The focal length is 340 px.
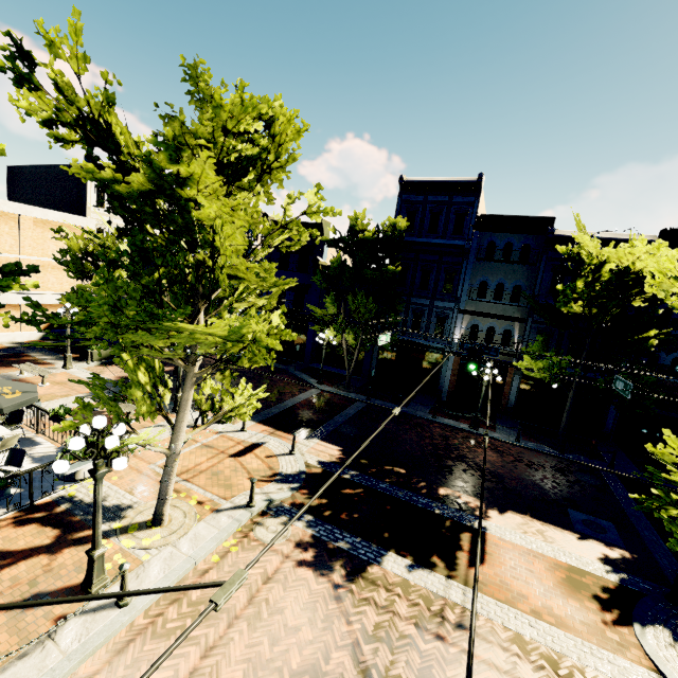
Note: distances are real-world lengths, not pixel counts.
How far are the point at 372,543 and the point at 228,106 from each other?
10.3 m

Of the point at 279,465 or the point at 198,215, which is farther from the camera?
the point at 279,465

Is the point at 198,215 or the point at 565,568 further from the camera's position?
the point at 565,568

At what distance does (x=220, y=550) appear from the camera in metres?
8.45

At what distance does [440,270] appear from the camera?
75.0ft

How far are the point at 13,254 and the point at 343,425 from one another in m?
24.2

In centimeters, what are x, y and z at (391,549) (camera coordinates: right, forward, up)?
(143, 925, -574)

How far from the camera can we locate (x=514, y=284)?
2103 centimetres

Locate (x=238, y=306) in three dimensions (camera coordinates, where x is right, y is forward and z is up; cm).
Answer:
(-254, 859, 82)

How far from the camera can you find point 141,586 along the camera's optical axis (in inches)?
279

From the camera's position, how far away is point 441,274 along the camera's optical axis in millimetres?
23062

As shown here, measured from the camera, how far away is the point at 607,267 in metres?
13.7

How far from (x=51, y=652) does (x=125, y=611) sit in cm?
110

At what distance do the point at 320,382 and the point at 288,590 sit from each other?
1514 cm

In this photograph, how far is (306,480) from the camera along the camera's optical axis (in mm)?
11867

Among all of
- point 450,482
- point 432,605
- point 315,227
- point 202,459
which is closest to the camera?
point 432,605

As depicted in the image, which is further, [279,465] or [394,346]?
[394,346]

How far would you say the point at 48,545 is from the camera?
307 inches

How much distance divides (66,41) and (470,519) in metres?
14.2

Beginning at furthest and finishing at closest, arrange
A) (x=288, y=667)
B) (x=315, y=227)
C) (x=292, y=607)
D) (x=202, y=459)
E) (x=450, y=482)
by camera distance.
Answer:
(x=315, y=227), (x=450, y=482), (x=202, y=459), (x=292, y=607), (x=288, y=667)

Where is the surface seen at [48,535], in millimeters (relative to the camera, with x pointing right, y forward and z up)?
(-6903, 8047, -4665)

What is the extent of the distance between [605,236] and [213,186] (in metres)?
21.1

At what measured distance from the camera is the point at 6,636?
19.4 feet
